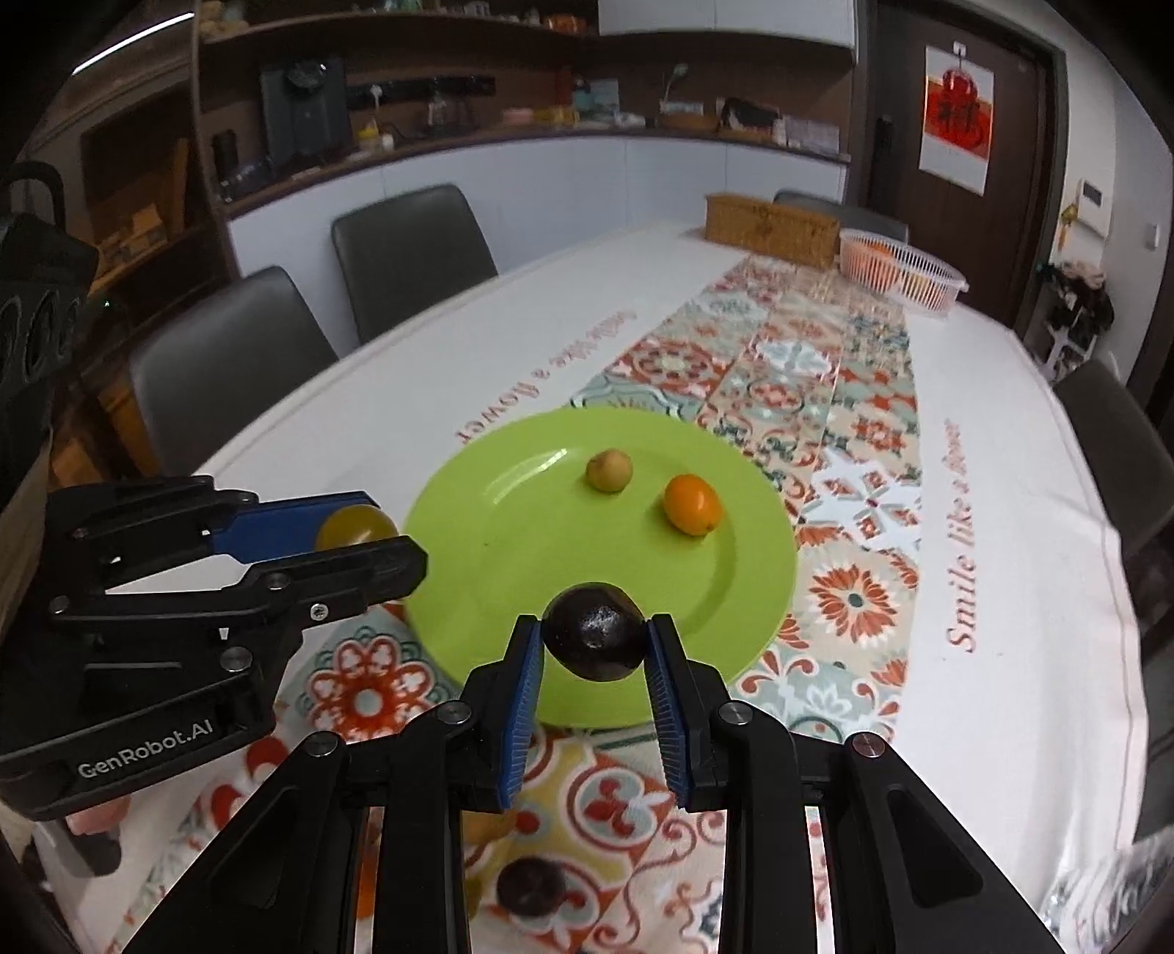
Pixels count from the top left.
the dark purple fruit at [596, 641] grip opening - 2.8 centimetres
the tomato at [356, 525] depth from viewpoint - 13.1 centimetres
the dark purple fruit at [596, 641] depth value - 10.8 centimetres
